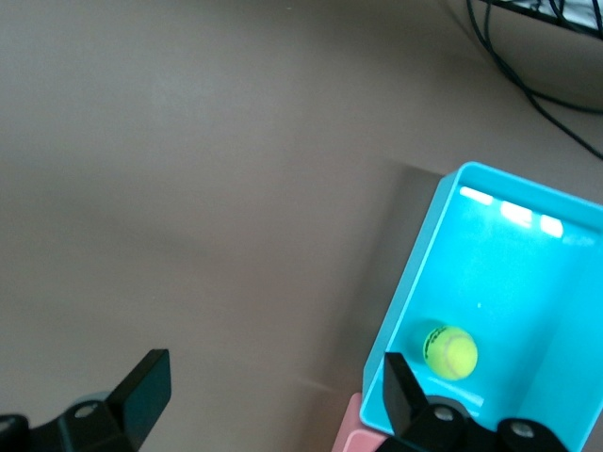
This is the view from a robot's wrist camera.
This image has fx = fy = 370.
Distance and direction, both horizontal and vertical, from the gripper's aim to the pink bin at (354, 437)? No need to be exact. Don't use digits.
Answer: eight centimetres right, then twenty-four centimetres down
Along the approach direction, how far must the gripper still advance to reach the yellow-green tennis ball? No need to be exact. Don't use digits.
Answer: twenty-seven centimetres
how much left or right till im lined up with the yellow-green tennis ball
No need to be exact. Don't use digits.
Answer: nineteen centimetres right
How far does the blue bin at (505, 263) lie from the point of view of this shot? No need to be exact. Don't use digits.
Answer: forty-nine centimetres
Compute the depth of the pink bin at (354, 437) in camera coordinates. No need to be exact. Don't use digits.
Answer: forty-six centimetres
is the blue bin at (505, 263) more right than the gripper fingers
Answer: yes
